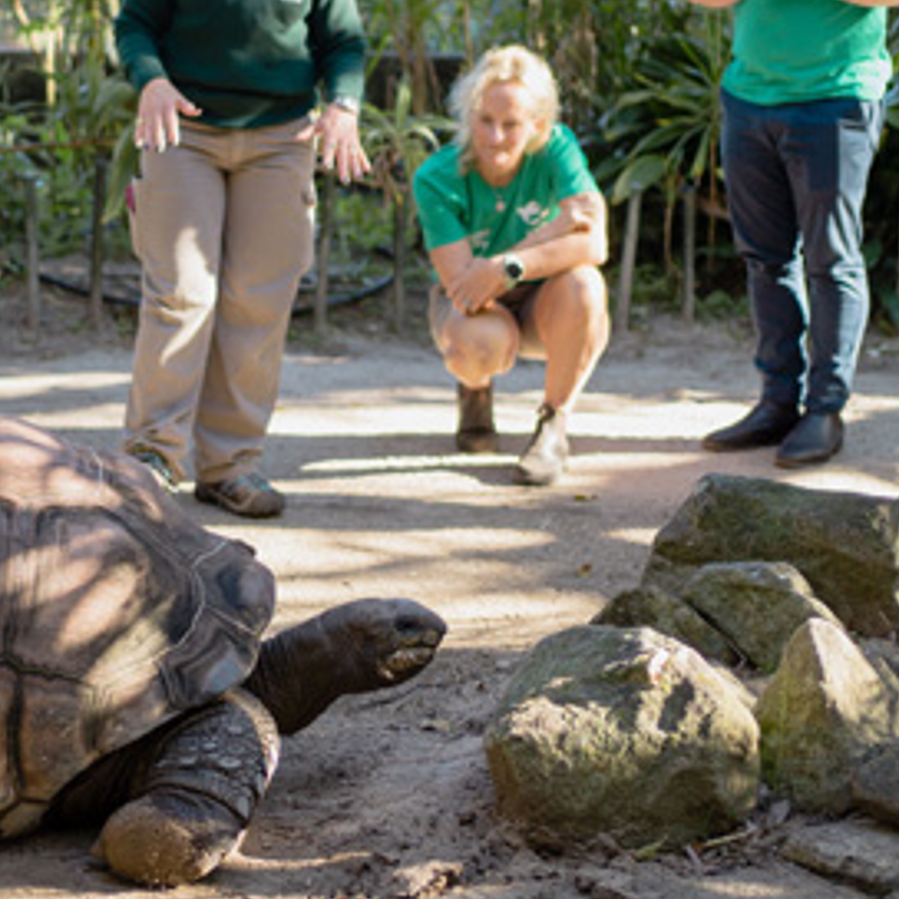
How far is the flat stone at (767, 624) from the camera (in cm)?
379.5
